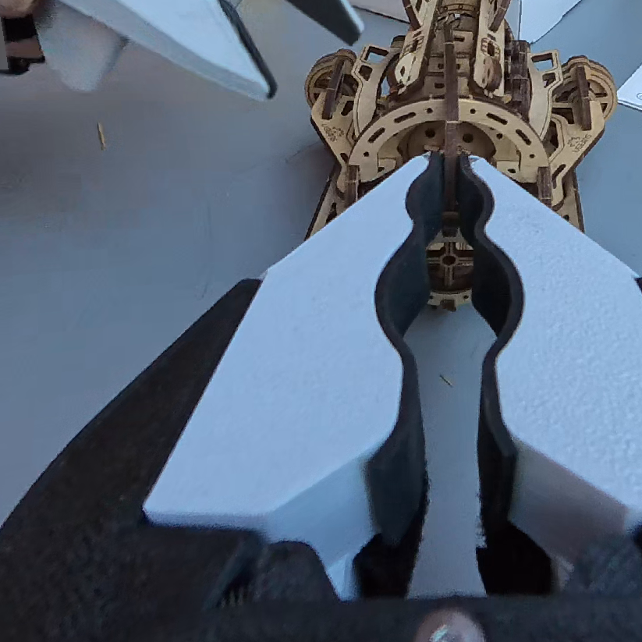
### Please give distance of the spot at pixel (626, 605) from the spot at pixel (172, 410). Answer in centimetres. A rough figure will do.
5 centimetres.

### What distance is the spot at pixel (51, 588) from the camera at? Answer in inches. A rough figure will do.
3 inches.

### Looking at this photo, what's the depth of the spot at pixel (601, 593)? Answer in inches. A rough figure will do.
2 inches.

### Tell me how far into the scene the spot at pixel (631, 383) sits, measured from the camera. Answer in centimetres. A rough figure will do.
7 centimetres.

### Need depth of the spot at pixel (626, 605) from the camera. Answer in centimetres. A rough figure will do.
5 centimetres.

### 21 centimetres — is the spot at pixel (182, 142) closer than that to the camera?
No.

